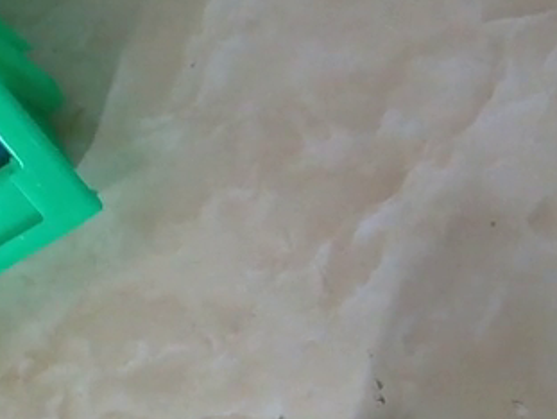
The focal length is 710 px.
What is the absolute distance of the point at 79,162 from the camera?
0.842 ft

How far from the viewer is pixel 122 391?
238mm

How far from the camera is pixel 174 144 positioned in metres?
0.251

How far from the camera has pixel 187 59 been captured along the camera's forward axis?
25.6cm

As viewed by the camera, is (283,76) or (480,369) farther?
(283,76)

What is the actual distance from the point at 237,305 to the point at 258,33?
9.7cm

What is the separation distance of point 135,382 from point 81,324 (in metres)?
0.027

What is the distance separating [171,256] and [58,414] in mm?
63

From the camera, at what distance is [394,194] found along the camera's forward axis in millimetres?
233

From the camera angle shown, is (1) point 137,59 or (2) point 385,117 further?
(1) point 137,59

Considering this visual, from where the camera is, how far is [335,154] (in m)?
0.239

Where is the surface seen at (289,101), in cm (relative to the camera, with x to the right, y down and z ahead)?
(0.4, -3.8, 24.6)

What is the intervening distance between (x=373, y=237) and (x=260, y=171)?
45mm

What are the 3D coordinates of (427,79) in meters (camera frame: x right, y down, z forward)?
(0.051, -0.044, 0.237)

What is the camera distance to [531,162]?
226 millimetres

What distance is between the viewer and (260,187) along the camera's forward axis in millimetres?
242

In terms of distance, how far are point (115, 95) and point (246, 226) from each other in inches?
2.79

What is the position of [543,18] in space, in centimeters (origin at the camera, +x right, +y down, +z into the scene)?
(9.0, -6.5, 23.3)

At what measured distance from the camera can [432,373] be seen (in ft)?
0.725
